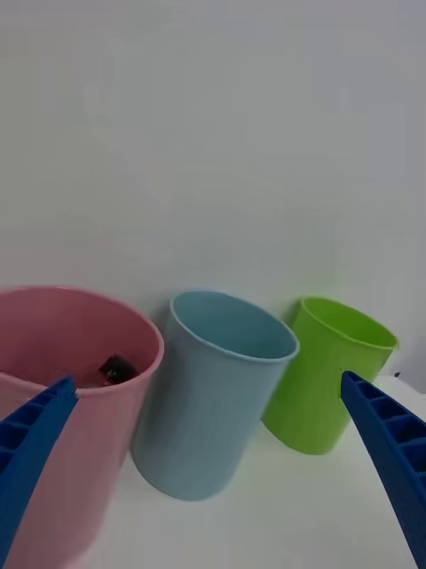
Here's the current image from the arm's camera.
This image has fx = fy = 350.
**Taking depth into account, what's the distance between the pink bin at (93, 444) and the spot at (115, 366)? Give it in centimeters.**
Approximately 8.4 cm

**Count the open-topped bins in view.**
Three

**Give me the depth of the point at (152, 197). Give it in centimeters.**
Approximately 40.0 cm

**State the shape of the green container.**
Roughly cylindrical, open at the top

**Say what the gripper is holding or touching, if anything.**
The gripper is open and isn't holding anything.

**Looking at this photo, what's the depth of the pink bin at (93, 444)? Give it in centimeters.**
Approximately 27.7 cm

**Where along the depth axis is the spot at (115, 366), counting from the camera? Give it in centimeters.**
Approximately 34.7 cm

